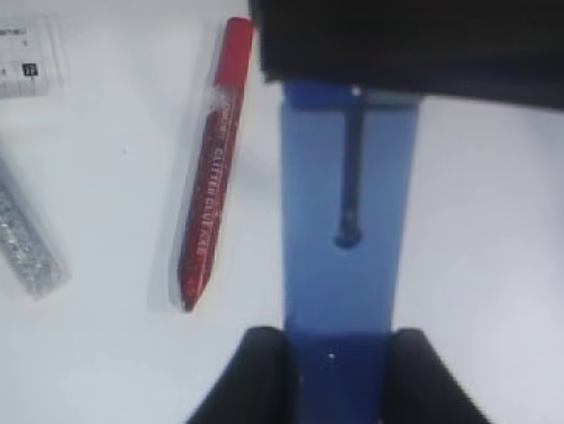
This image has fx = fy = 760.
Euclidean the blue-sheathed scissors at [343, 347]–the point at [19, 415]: 9 inches
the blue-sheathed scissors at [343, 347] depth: 4 inches
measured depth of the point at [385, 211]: 4 inches
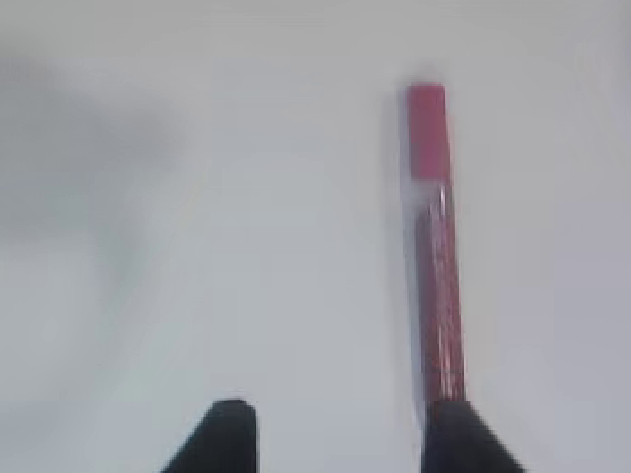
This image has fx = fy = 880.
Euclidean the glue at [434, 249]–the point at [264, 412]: 3 inches
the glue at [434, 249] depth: 12 inches
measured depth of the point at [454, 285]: 12 inches
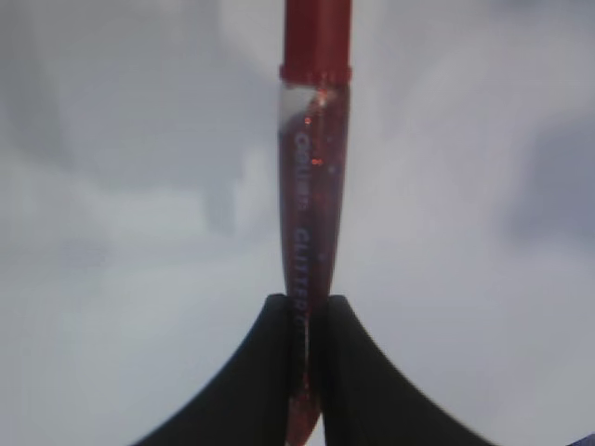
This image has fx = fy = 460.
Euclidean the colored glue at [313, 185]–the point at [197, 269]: 6 inches
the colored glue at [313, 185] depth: 4 inches
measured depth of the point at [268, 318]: 4 inches
